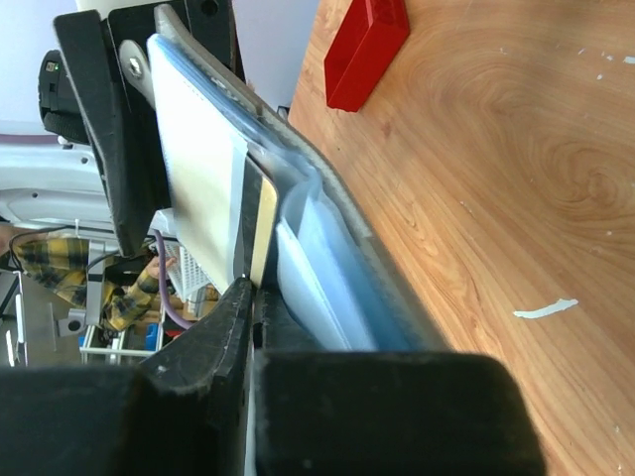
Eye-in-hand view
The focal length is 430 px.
depth of point 626,220	17.4 centimetres
point 520,325 camera depth	21.2 centimetres
3D dist point 520,325 to point 327,445	20.7 centimetres
deeper object, point 584,217 vs point 199,355	Point 584,217
point 415,131 distance to camera	32.3 centimetres
measured distance point 584,217 to point 90,215	44.5 centimetres
point 327,445 z-depth	3.0 centimetres
